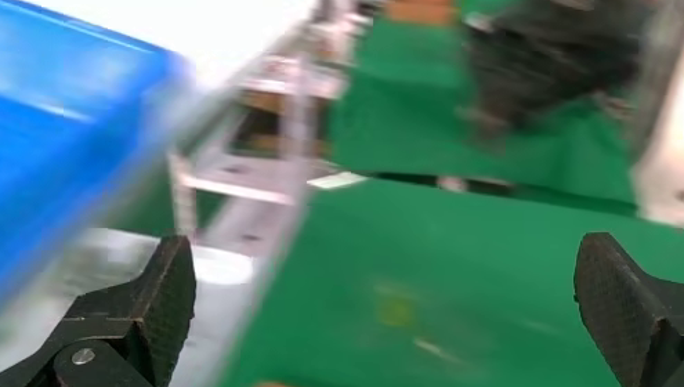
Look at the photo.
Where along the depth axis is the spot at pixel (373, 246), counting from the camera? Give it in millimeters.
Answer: 799
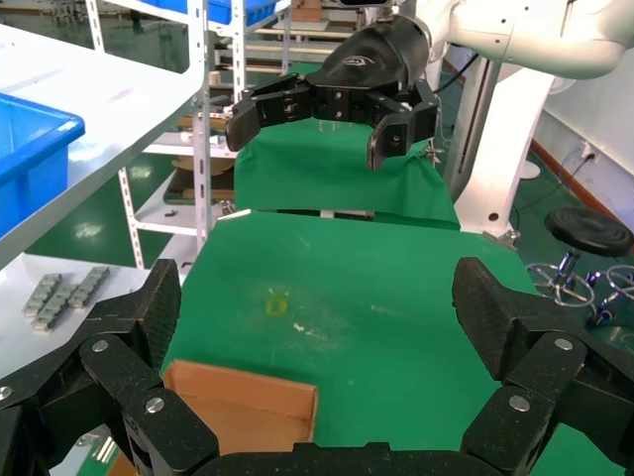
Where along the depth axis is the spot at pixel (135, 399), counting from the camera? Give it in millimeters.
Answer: 85
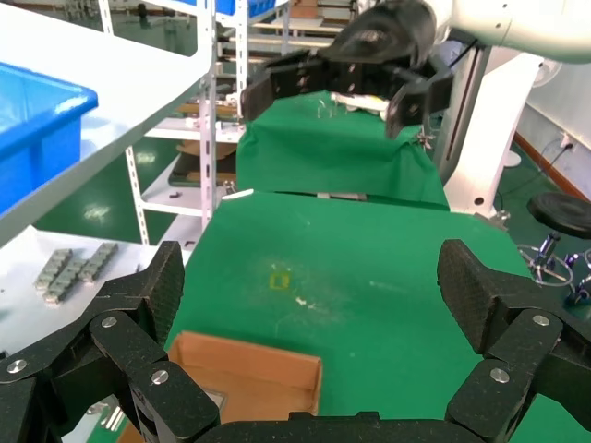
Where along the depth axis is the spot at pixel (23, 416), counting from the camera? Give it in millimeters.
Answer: 76
